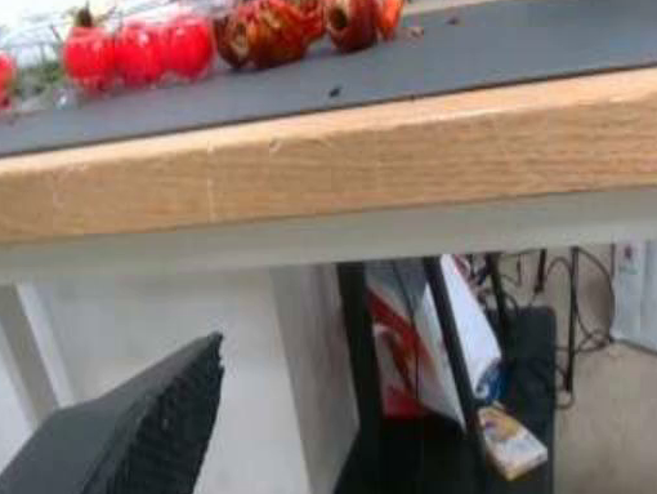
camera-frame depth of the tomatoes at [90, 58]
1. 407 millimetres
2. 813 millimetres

1. 407 millimetres

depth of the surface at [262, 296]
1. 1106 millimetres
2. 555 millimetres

1. 1106 millimetres

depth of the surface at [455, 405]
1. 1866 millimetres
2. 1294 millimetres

2. 1294 millimetres

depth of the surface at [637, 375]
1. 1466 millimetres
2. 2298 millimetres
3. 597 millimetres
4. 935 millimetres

1. 1466 millimetres

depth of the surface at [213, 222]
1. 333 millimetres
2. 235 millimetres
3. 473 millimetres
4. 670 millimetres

2. 235 millimetres

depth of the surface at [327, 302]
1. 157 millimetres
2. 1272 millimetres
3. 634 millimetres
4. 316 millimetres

2. 1272 millimetres

